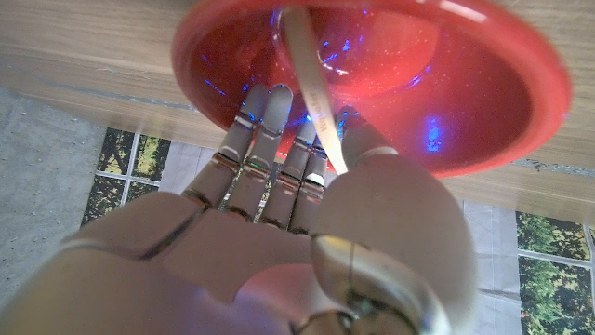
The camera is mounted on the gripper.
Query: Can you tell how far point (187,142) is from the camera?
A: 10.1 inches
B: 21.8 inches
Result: B
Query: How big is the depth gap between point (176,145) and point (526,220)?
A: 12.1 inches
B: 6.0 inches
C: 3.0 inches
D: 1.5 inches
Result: B
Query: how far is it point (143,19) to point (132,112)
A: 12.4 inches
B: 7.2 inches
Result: A
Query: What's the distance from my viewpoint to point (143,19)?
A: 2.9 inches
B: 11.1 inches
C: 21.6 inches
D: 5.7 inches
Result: D
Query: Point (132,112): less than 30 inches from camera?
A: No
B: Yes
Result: B
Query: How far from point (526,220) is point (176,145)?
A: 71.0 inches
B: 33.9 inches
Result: B
